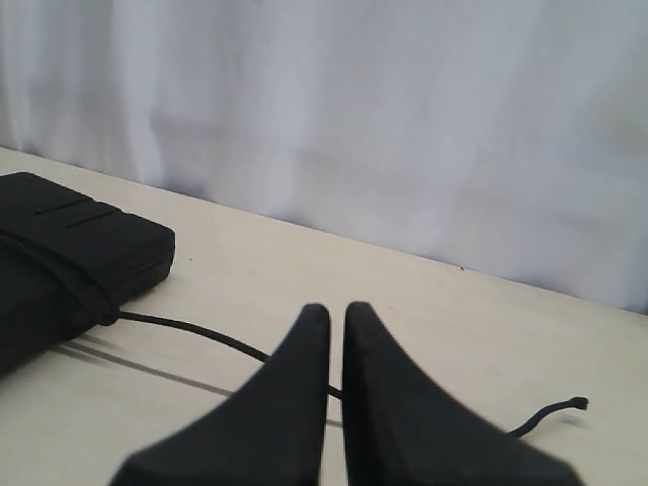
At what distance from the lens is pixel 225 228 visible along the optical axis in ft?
2.278

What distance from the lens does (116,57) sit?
0.712m

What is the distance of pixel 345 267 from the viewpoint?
0.663m

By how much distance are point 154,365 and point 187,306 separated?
0.094 metres

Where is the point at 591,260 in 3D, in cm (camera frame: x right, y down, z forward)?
(38.4, 5.4, 71.9)

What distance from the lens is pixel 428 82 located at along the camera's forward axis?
65.5 cm

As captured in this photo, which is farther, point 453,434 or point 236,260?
point 236,260

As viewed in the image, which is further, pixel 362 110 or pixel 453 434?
pixel 362 110

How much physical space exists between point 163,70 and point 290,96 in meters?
0.185

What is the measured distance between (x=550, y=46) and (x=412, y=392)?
0.647m

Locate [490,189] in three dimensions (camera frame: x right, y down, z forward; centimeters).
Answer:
(23.4, -4.6, 70.0)

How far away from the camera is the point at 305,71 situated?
26.61 inches

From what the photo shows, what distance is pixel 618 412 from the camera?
50.6 centimetres

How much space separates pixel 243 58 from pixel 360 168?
222 mm

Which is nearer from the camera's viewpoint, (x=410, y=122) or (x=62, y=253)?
(x=62, y=253)

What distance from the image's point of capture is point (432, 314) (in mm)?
603

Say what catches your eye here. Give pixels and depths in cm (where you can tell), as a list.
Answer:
- cord (221, 338)
- case (61, 263): 41.4 cm

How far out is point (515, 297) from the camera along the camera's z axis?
2.293ft
